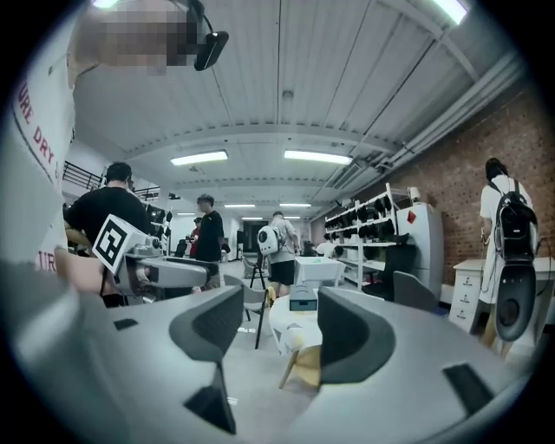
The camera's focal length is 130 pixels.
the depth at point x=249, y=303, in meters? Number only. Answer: 1.1
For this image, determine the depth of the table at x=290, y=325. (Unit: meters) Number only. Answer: 0.5
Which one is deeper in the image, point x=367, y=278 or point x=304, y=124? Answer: point x=367, y=278
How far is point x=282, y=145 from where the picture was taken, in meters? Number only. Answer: 2.3
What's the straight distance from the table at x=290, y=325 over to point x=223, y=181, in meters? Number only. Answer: 4.0
